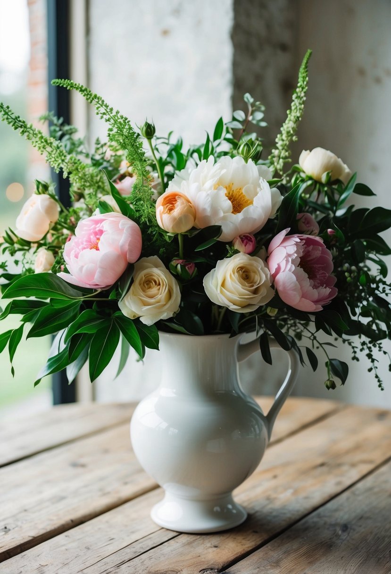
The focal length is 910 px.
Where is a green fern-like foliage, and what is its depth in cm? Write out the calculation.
Pixel: (125, 142)
Endpoints: (71, 80), (153, 213)
Apparent span = sqrt((153 - 71)^2 + (213 - 80)^2) = 156 px
True span ≈ 17.4 cm
Distance = focal length * true span / apparent span = 910 * 17.4 / 156 = 101.5 cm
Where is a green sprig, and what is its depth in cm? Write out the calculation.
Pixel: (292, 119)
Endpoints: (276, 170), (311, 50)
Apparent span = sqrt((311 - 276)^2 + (170 - 50)^2) = 125 px
True span ≈ 14.7 cm
Distance = focal length * true span / apparent span = 910 * 14.7 / 125 = 107.0 cm
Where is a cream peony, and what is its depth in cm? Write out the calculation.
Pixel: (228, 195)
Endpoints: (173, 178), (276, 210)
Apparent span = sqrt((276 - 173)^2 + (210 - 178)^2) = 108 px
True span ≈ 11.6 cm
Distance = focal length * true span / apparent span = 910 * 11.6 / 108 = 97.7 cm
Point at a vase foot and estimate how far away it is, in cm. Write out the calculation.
Pixel: (197, 513)
Endpoints: (151, 513), (246, 515)
Apparent span = sqrt((246 - 151)^2 + (515 - 513)^2) = 95 px
True span ≈ 11.5 cm
Distance = focal length * true span / apparent span = 910 * 11.5 / 95 = 110.2 cm
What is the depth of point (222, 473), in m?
1.06
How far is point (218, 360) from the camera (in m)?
1.07
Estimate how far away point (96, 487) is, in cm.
122.2
